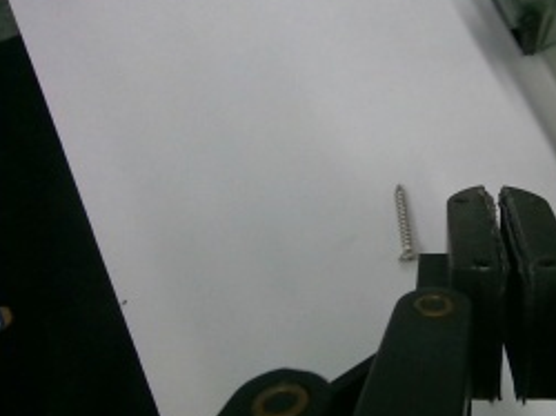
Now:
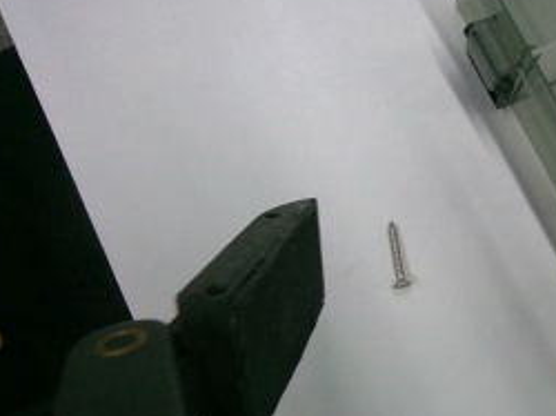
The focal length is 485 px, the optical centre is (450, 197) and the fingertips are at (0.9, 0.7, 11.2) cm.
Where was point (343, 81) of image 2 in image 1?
[349, 29]
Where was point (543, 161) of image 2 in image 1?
out of view
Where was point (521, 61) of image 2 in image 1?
out of view
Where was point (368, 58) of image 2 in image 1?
[376, 4]
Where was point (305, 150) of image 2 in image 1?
[307, 106]
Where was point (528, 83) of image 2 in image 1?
out of view
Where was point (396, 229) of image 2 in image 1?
[405, 193]
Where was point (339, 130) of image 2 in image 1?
[343, 83]
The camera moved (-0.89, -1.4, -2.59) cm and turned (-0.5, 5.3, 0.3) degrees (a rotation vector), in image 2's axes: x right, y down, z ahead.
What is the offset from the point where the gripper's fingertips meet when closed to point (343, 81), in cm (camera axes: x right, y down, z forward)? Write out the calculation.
Same point in image 1: (349, 29)
Lens distortion: small
Without the rotation = (349, 29) rotated by (0.5, -5.3, -0.3) degrees = (300, 21)
Disparity in y = 21 - 81 = -60 px
Pixels from centre = 21 - 197 = -176 px
Depth = (focal length * move down - pixels from centre * move ahead) / disparity = (485 * (-1.4) - (-176) * (-2.59)) / (-60) = (-679 - 455.84) / (-60) = -1134.84 / (-60) = 18.9 cm
Right of the camera = (x - centre x) * depth / focal length = (343 - 450) * 18.9 / 485 = -4.2 cm
Down from the camera = (y - centre y) * depth / focal length = (81 - 197) * 18.9 / 485 = -4.5 cm
Offset = (right, down, depth) - fingertips = (-4.2, -4.5, 18.9) - (0.9, 0.7, 11.2) = (-5.1, -5.2, 7.7) cm
Between the fingers? no
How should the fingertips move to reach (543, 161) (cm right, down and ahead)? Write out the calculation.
Same point in image 1: out of view, so can't triangulate
Depth: about 18.1 cm
Right of the camera = (x - centre x) * depth / focal length = (543 - 450) * 18.1 / 485 = 3.5 cm
Down from the camera = (y - centre y) * depth / focal length = (161 - 197) * 18.1 / 485 = -1.3 cm
Offset = (right, down, depth) - fingertips = (3.5, -1.3, 18.1) - (0.9, 0.7, 11.2) = (2.6, -2.0, 6.9) cm
Between the fingers? no
